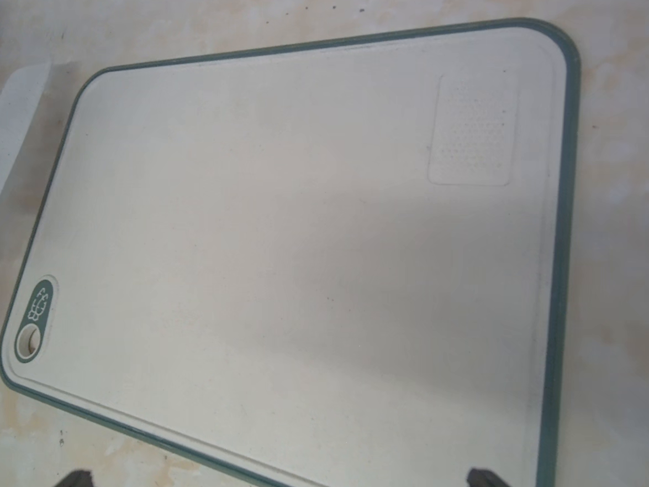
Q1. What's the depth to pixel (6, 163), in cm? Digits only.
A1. 29.7

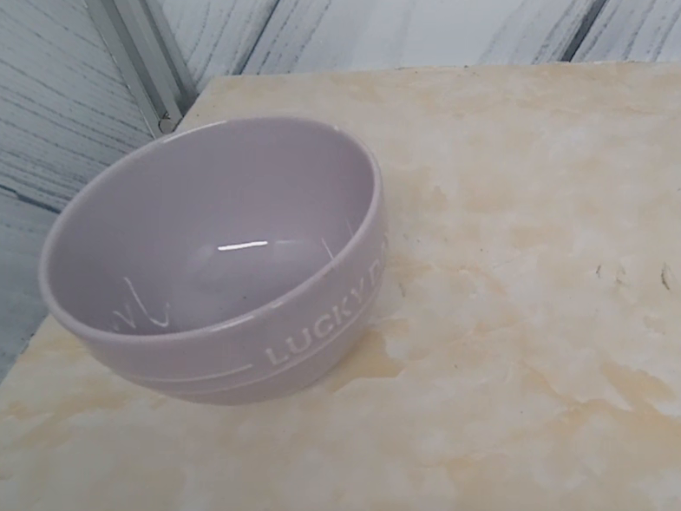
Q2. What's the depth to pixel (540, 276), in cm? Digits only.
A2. 23.9

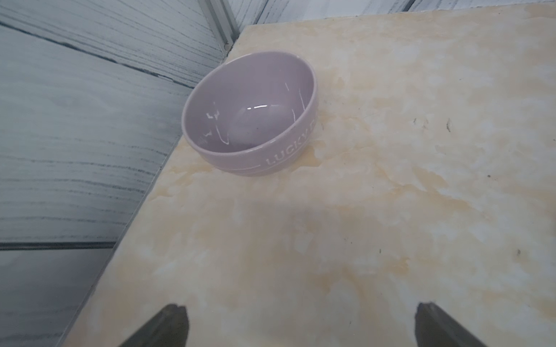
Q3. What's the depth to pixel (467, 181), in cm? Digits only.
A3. 18.0

